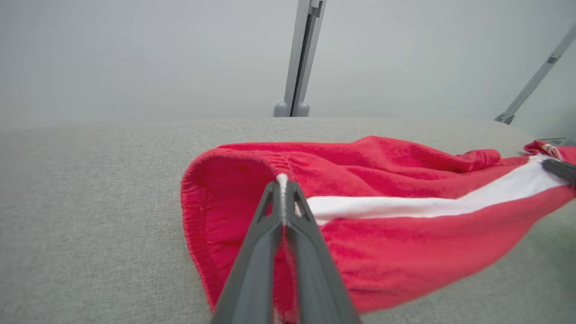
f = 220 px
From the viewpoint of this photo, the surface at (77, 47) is 46 centimeters away.
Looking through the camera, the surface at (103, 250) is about 16 centimeters away.
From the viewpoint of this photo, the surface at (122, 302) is 14 centimeters away.
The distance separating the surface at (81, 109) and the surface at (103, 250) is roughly 60 centimeters.
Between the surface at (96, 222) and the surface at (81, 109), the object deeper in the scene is the surface at (81, 109).
